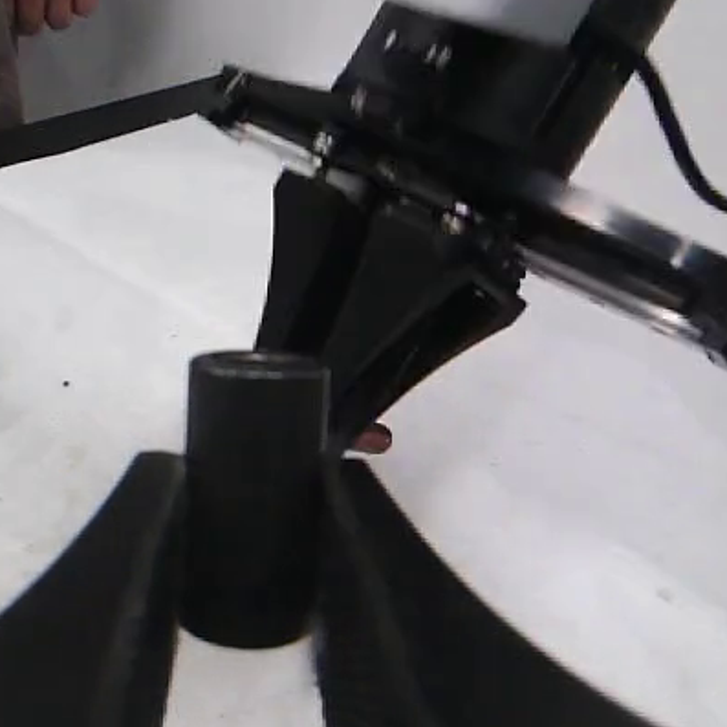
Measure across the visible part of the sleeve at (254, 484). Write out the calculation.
Physical size ≈ 3.6 cm
Opposite edges: (248, 649), (260, 353)
Size in the image = √((260 − 248)² + (649 − 353)²) = 296 px
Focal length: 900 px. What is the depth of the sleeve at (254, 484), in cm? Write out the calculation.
Distance from the camera = focal length × physical size / size in the image = 900 × 3.6 / 296 = 10.9 cm
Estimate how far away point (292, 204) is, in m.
0.229
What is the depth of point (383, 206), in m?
0.225
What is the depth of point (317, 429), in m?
0.114
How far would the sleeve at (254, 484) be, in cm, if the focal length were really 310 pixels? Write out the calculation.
Distance from the camera = focal length × physical size / size in the image = 310 × 3.6 / 296 = 3.8 cm
